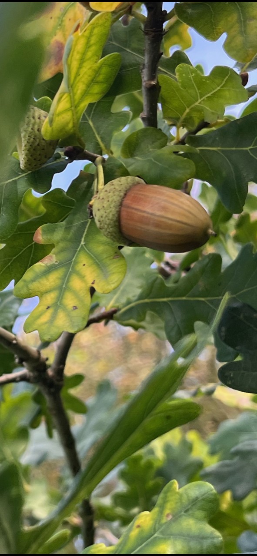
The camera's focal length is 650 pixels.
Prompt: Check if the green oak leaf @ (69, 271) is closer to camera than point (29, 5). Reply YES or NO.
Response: NO

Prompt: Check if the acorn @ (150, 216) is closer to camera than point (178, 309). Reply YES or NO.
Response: YES

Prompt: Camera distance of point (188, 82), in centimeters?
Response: about 17.0 cm

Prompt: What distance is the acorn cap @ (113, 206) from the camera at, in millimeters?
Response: about 167 mm

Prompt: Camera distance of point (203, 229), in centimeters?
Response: about 15.9 cm

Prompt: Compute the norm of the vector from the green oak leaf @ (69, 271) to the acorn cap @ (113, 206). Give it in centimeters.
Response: about 2.2 cm

